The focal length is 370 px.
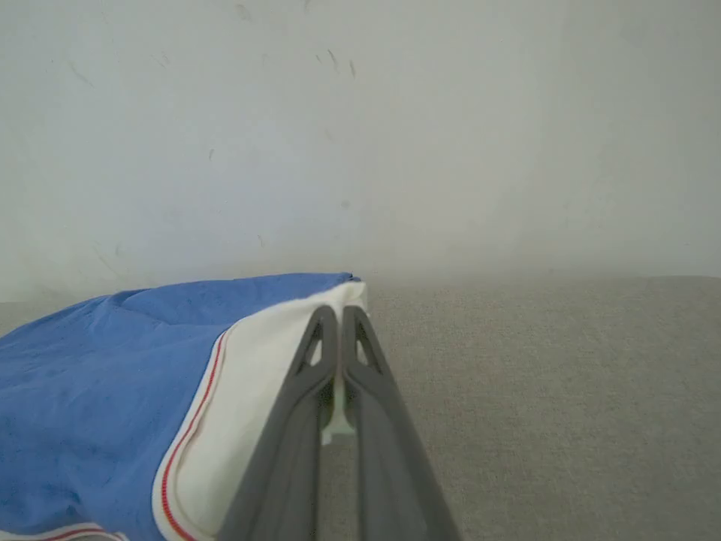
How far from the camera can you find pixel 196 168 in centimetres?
43.4

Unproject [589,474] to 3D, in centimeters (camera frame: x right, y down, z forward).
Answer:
(13.6, 12.2, 22.5)

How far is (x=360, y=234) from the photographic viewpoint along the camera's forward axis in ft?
1.604

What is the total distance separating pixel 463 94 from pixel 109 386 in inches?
15.16

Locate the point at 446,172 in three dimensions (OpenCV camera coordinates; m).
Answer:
(0.096, -0.112, 0.428)

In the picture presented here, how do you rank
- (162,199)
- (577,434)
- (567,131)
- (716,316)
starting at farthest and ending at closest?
(162,199) → (567,131) → (716,316) → (577,434)

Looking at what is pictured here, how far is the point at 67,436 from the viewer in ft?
0.631

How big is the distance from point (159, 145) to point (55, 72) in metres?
0.125

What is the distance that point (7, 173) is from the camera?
17.58 inches

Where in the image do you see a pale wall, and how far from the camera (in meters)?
(342,127), 0.398 meters

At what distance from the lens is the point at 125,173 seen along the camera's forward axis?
0.442 meters

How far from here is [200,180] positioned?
445 mm

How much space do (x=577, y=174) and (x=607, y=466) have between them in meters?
0.311

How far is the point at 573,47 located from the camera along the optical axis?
0.343 meters

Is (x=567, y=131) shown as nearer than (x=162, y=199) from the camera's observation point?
Yes

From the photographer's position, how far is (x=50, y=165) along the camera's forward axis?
43.7cm

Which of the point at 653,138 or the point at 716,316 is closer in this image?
the point at 716,316

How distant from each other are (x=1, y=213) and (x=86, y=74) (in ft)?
0.941
